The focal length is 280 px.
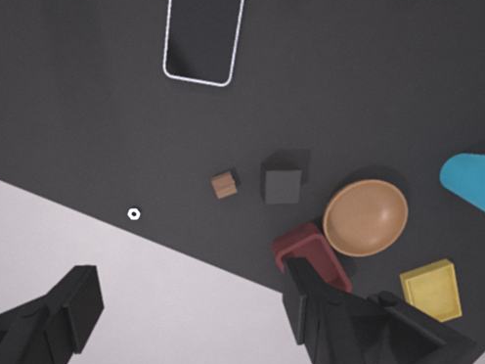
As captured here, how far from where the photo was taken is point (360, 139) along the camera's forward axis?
0.36m

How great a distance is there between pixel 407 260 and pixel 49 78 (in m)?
0.53

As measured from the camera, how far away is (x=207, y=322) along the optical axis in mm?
1194

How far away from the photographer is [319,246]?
401 millimetres

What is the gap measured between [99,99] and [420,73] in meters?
0.38

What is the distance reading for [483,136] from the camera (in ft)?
1.25

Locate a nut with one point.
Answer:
[134, 210]

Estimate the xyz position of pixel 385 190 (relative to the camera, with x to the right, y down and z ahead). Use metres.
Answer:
(0.180, 0.012, 0.371)

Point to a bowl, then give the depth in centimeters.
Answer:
[364, 217], 39.3 centimeters

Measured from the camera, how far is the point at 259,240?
393 mm

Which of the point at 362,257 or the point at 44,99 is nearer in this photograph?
the point at 44,99

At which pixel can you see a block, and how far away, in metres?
(224, 185), 0.348 metres

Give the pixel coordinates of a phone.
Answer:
(205,16)

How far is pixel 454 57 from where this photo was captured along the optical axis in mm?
346

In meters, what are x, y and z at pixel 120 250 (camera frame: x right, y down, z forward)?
(-0.480, 0.272, 1.054)

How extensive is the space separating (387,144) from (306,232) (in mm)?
150

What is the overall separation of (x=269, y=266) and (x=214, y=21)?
31.8 centimetres

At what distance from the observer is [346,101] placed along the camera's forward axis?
34.8cm

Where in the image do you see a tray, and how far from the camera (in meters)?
(311, 252), 0.403 meters

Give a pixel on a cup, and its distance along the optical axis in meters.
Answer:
[483,178], 0.323 meters

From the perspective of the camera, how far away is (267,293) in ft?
3.87
